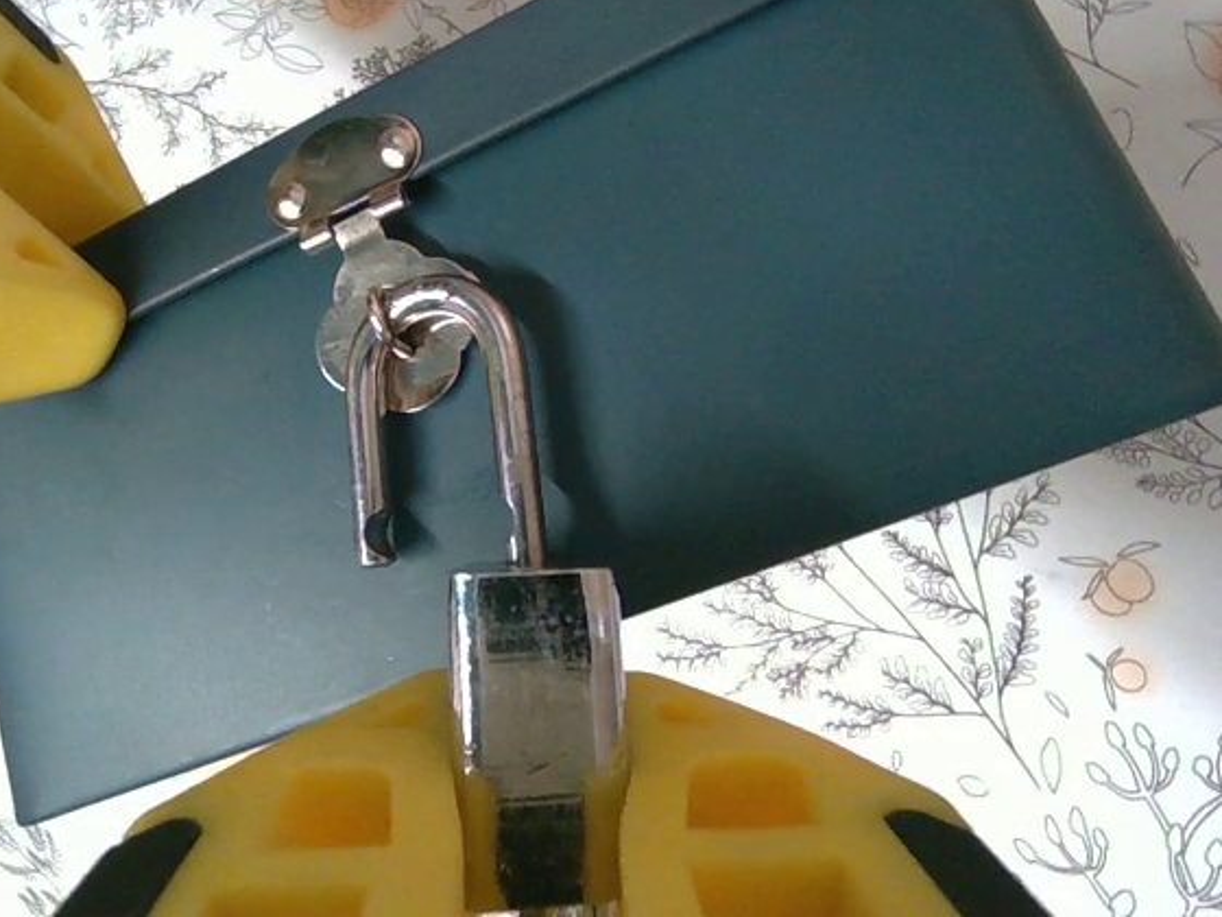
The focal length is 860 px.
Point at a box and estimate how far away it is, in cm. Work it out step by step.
Location: (764, 241)
Endpoints: (434, 58), (634, 613)
Size in the image = sqrt((634 - 434)**2 + (613 - 58)**2) = 590 px
Real size ~ 7.3 cm
Distance = focal length * real size / size in the image = 860 * 7.3 / 590 = 10.6 cm
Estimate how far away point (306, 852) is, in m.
0.06
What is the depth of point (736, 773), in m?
0.07
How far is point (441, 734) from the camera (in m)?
0.08
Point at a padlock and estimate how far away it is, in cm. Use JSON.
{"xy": [529, 710], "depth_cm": 7.2}
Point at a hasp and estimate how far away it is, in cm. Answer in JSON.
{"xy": [350, 175], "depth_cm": 10.9}
